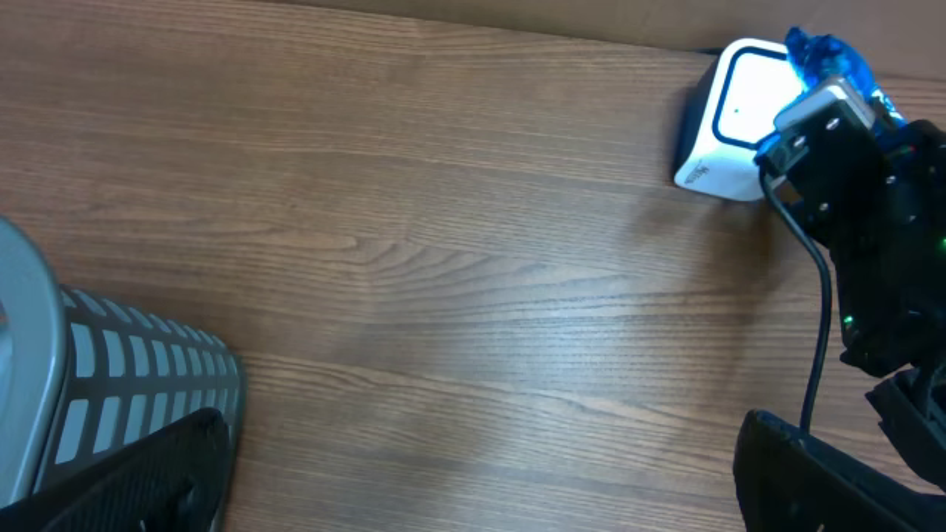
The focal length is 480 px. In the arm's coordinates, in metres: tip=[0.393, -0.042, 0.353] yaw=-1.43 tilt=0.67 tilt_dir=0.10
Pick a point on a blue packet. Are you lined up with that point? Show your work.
Blue packet: pixel (821, 59)
Where the gripper would land if it went straight down: (461, 387)
Offset right in the image: about 0.235 m
Offset up in the image: about 0.219 m
Image right, in the arm's axes = (cos(yaw), sin(yaw)) = (cos(-1.43), sin(-1.43)) = (0.140, -0.990)
Image up, in the arm's axes = (-sin(yaw), cos(yaw)) = (0.990, 0.140)
Move = offset right * image right + offset up * image up = 0.235 * (0.140, -0.990) + 0.219 * (0.990, 0.140) = (0.250, -0.202) m
Goal = tip + move = (0.393, -0.042) + (0.250, -0.202) = (0.643, -0.244) m
Length of the move = sqrt(0.250^2 + (-0.202)^2) = 0.321 m
Lined up (within 0.02 m)? 0.321 >= 0.02, so no
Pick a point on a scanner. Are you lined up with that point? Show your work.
Scanner: pixel (733, 126)
Where the gripper would land if it went straight down: (461, 387)
Offset right in the image: about 0.237 m
Offset up in the image: about 0.229 m
Image right, in the arm's axes = (cos(yaw), sin(yaw)) = (cos(-1.43), sin(-1.43)) = (0.140, -0.990)
Image up, in the arm's axes = (-sin(yaw), cos(yaw)) = (0.990, 0.140)
Move = offset right * image right + offset up * image up = 0.237 * (0.140, -0.990) + 0.229 * (0.990, 0.140) = (0.260, -0.203) m
Goal = tip + move = (0.393, -0.042) + (0.260, -0.203) = (0.653, -0.245) m
Length of the move = sqrt(0.260^2 + (-0.203)^2) = 0.330 m
Lined up (within 0.02 m)? 0.330 >= 0.02, so no
